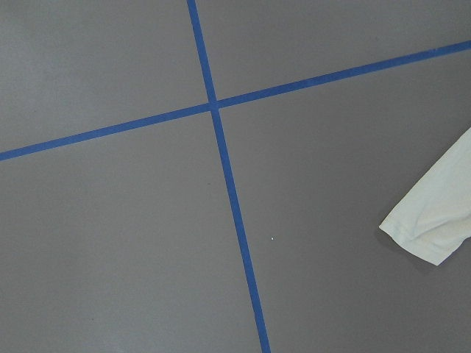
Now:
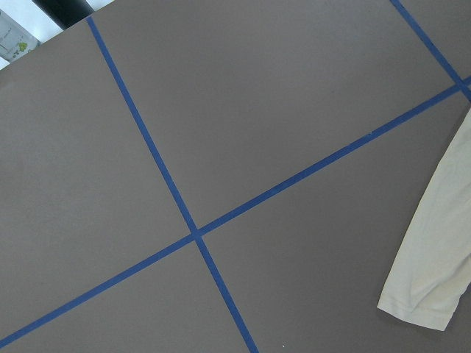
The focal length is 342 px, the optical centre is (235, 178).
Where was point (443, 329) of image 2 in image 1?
[437, 264]
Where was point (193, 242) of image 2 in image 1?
[209, 112]
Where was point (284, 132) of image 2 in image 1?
[343, 19]
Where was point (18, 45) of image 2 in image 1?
out of view
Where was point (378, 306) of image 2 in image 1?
[380, 226]
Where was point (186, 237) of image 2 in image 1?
[202, 105]
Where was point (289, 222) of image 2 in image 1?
[317, 119]
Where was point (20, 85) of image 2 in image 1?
out of view
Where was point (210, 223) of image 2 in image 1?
[232, 97]
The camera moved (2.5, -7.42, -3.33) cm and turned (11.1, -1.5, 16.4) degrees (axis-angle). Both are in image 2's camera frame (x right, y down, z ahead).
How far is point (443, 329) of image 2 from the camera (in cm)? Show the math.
In image 1: (437, 264)
Lens distortion: small
With the camera's turn undone = (437, 264) rotated by (-11.1, 1.5, -16.4) degrees = (488, 272)
Parallax in y = 272 - 329 = -57 px
Pixels from centre = 272 - 178 = 94 px
Depth = (focal length * move down - pixels from centre * move ahead) / parallax = (342 * (-7.42) - 94 * (-3.33)) / (-57) = (-2537.64 - (-313.02)) / (-57) = -2224.62 / (-57) = 39.0 cm
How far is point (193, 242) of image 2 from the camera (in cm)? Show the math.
In image 1: (209, 112)
Lens distortion: small
With the camera's turn undone = (209, 112) rotated by (-11.1, 1.5, -16.4) degrees = (210, 187)
Parallax in y = 187 - 242 = -55 px
Pixels from centre = 187 - 178 = 9 px
Depth = (focal length * move down - pixels from centre * move ahead) / parallax = (342 * (-7.42) - 9 * (-3.33)) / (-55) = (-2537.64 - (-29.97)) / (-55) = -2507.67 / (-55) = 45.6 cm
